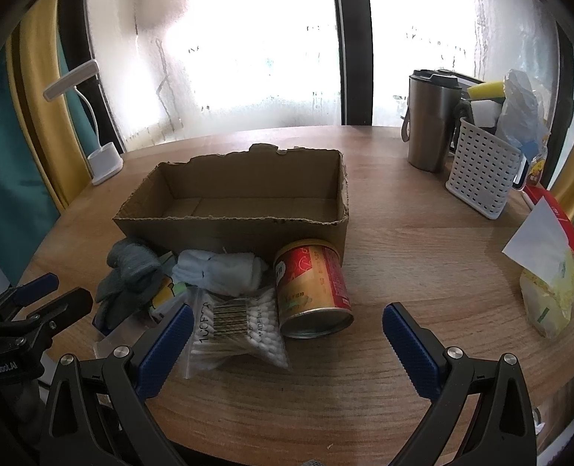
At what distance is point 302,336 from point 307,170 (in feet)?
0.62

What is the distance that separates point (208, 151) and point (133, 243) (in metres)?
0.33

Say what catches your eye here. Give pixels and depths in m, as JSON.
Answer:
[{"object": "round wooden table", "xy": [421, 261], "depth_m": 0.213}, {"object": "red can", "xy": [313, 287], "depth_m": 0.151}, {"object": "open cardboard box", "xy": [232, 201], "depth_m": 0.311}]

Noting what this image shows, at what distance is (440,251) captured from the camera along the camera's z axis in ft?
0.71

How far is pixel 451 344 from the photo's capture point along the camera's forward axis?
14.5cm

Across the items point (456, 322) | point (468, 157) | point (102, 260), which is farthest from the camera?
point (102, 260)

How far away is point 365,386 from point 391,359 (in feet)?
0.10

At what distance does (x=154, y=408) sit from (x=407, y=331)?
0.21 m

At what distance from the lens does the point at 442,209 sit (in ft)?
0.86

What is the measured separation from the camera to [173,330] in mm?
85

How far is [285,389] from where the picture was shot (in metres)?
0.15

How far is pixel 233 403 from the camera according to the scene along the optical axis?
141mm

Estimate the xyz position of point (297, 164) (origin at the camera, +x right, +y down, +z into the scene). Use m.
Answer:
(0.013, -0.082, 0.269)

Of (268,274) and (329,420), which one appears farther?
(268,274)

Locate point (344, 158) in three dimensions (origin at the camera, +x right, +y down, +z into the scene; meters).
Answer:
(0.101, -0.131, 0.378)

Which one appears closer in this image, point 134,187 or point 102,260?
point 102,260

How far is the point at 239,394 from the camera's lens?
147mm

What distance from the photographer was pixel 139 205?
0.854 feet
